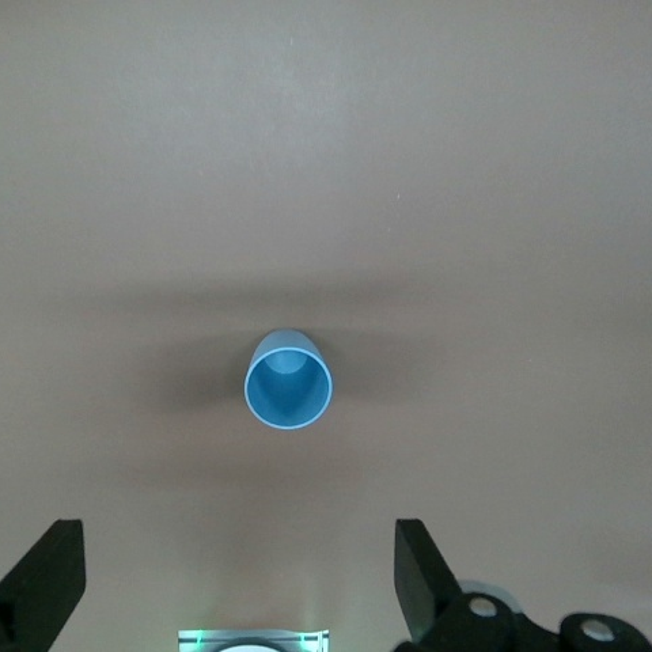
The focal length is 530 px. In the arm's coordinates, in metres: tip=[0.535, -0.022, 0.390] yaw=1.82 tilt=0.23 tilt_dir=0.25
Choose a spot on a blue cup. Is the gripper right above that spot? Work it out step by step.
Blue cup: at (290, 386)
Spot straight below the gripper: (263, 274)
Error right in the image ≈ 0.025 m
Error up in the image ≈ -0.116 m
Image right, in the arm's axes = (cos(yaw), sin(yaw)) = (cos(1.82), sin(1.82)) = (-0.247, 0.969)
Image up, in the arm's axes = (-sin(yaw), cos(yaw)) = (-0.969, -0.247)
Move = error right × image right + error up × image up = 0.025 × (-0.247, 0.969) + (-0.116) × (-0.969, -0.247) = (0.106, 0.053) m
Goal = tip + move = (0.535, -0.022) + (0.106, 0.053) = (0.641, 0.031) m
Distance to move = √(0.106² + 0.053²) = 0.119 m
Lined up (within 0.02 m)? 0.119 ≥ 0.02, so no
